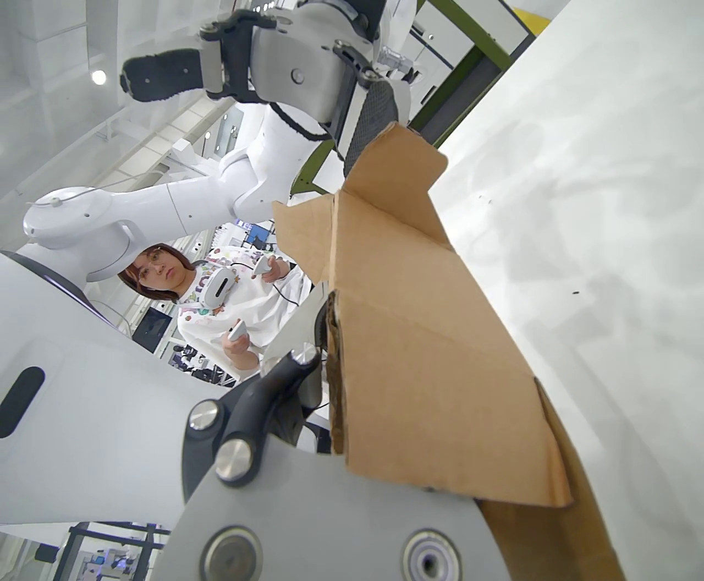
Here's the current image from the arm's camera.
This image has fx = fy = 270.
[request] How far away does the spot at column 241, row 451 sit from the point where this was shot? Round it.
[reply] 5 centimeters.
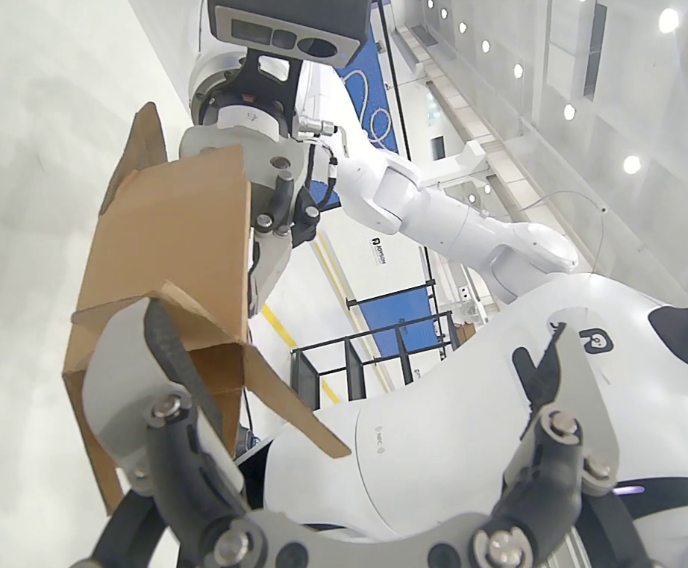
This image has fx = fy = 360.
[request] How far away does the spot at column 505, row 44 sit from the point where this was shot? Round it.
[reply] 477 centimeters.
